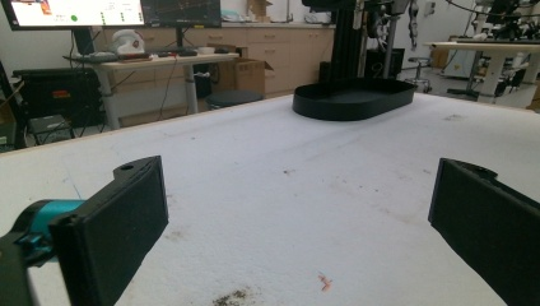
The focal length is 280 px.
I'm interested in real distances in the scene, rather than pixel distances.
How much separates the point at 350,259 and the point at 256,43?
9.555 ft

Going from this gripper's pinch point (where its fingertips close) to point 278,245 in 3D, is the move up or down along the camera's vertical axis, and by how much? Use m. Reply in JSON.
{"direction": "down", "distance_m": 0.056}

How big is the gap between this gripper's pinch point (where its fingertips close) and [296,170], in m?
0.181

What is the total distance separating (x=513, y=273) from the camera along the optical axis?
2.44 inches

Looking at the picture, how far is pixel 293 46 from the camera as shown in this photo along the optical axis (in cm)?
316.3

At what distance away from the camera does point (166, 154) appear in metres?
0.330

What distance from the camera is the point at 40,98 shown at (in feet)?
6.713

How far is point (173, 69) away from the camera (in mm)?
2008

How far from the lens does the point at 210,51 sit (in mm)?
1704

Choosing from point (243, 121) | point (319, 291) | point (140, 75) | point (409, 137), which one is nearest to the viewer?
point (319, 291)

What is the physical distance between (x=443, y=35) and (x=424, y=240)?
4632 mm

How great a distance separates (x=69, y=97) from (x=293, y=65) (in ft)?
7.315

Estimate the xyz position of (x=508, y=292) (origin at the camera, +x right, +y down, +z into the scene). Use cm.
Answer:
(5.5, 3.2, 6.4)

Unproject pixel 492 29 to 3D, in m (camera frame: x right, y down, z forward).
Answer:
(1.982, -1.097, 2.447)

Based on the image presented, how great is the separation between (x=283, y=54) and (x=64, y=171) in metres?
3.044

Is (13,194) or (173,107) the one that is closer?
(13,194)

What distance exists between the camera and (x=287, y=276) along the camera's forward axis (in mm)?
167

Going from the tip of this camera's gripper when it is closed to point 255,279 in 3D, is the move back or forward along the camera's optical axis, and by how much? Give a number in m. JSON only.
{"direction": "forward", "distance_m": 0.051}

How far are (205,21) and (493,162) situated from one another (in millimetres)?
1894

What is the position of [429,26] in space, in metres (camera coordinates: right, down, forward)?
(2.273, -1.805, 3.903)

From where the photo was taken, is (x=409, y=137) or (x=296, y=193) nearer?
(x=296, y=193)

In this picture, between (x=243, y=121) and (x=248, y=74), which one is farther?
(x=248, y=74)

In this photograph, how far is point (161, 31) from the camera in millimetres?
2005

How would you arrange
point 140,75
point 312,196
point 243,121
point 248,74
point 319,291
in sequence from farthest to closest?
point 248,74 > point 140,75 > point 243,121 > point 312,196 > point 319,291

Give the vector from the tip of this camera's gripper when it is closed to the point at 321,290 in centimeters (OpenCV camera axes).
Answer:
(2.0, 7.1, 4.5)

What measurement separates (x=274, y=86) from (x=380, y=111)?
2777mm

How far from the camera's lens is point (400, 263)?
17.6cm
